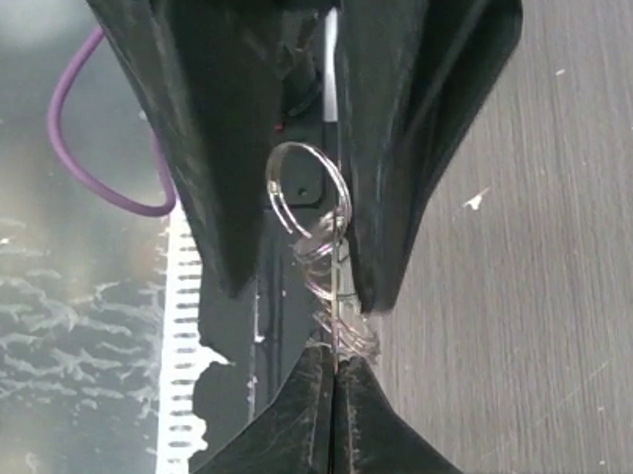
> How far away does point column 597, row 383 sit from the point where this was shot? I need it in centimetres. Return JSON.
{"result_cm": 43.7}
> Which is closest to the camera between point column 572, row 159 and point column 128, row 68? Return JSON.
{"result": "point column 128, row 68"}
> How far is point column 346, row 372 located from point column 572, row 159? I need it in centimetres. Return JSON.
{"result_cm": 41.1}
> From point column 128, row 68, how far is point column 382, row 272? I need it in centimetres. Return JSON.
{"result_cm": 6.8}
